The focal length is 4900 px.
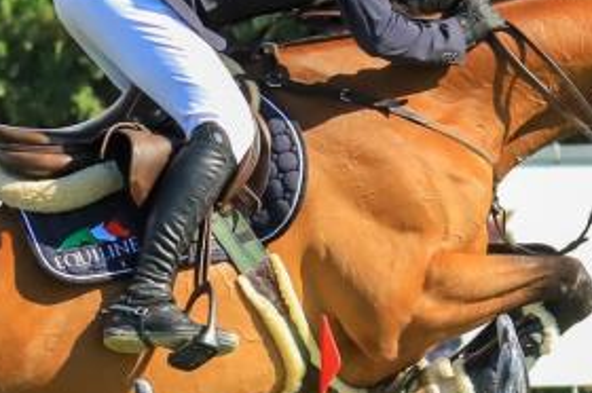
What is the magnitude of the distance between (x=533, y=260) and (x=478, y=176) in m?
0.28

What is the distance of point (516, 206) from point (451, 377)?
1152cm

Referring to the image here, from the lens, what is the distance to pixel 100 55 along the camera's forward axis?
43.9ft

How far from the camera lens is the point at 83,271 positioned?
1263 centimetres

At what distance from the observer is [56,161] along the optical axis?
501 inches

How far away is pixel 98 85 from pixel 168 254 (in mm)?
16104

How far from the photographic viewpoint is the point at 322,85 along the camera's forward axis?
13.5 meters

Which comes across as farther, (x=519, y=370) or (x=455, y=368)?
(x=455, y=368)

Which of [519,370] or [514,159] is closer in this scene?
[519,370]

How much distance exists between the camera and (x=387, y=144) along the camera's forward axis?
43.3 ft

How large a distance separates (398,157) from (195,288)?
813mm

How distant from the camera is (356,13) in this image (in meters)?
12.8

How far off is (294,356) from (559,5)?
1703 mm

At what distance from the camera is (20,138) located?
1272 centimetres

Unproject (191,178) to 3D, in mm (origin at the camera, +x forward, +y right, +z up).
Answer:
(12416, -265, 45)

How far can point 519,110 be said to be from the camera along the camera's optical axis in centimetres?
1386

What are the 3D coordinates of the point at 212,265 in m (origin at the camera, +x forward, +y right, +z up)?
(12.86, -0.22, -0.18)

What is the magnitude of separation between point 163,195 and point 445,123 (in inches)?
50.9

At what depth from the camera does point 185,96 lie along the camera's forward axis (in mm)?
12727

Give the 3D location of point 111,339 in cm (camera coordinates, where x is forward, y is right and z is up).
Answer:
(1244, -47, -36)
